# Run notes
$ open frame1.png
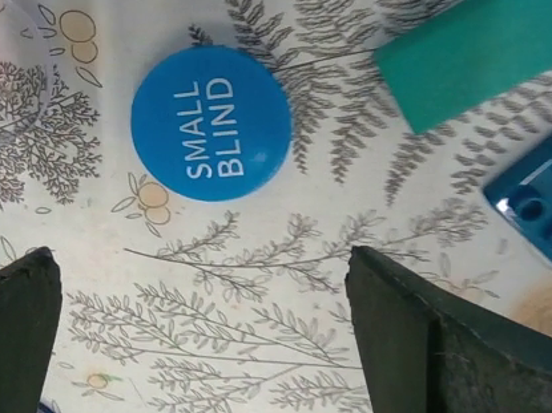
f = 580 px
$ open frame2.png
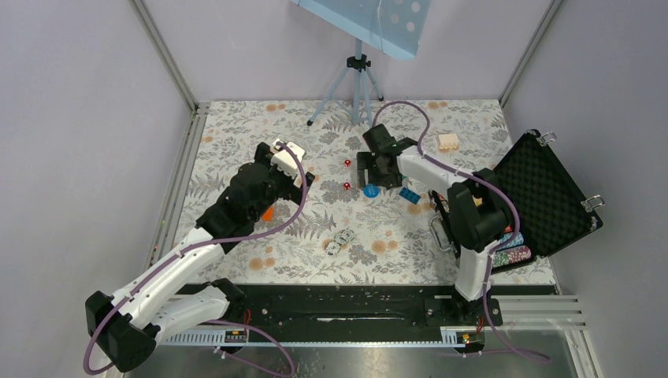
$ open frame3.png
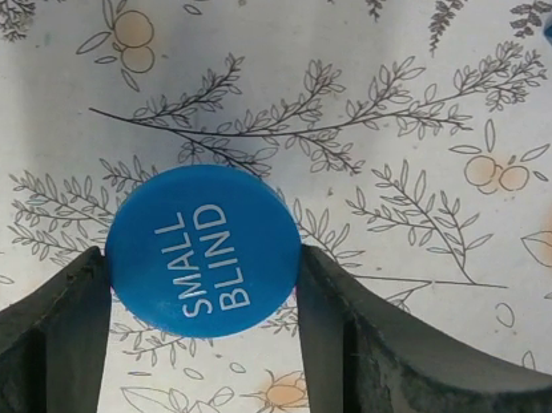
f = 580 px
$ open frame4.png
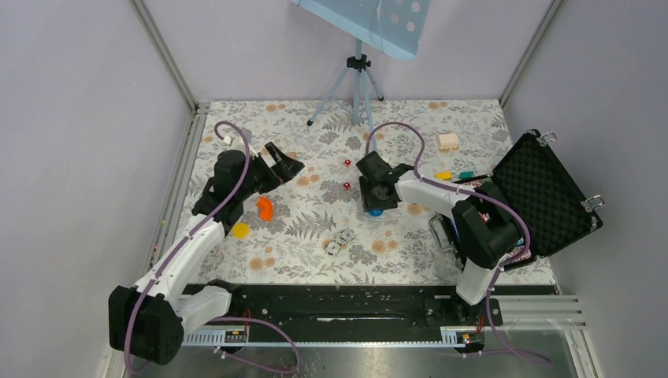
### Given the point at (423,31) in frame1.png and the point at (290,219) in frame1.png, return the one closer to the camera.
the point at (423,31) in frame1.png

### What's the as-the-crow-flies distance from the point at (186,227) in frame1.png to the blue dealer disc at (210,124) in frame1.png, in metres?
0.042 m

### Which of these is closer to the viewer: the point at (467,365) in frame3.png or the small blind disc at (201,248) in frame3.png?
the point at (467,365) in frame3.png

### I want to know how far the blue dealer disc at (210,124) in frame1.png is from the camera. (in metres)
0.175 m

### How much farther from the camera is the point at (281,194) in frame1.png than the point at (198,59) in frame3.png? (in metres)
0.042 m

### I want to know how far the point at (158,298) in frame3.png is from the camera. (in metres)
0.145 m

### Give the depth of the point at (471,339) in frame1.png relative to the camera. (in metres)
0.089 m

